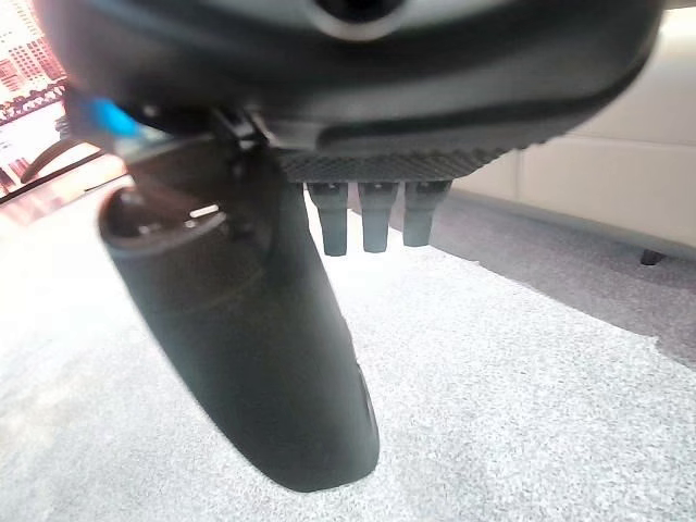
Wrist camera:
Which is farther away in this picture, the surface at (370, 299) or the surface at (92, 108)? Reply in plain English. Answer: That would be the surface at (370, 299).
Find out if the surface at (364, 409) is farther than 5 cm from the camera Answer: Yes
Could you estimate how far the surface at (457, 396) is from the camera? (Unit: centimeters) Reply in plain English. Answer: Maybe 45.8 cm.
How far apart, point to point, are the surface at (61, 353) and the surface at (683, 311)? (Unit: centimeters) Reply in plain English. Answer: Looks like 133.6 cm.
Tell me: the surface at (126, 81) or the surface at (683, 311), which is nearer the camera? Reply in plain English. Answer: The closer one is the surface at (126, 81).
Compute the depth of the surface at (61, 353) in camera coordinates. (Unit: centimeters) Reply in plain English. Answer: It's about 89.7 cm away.
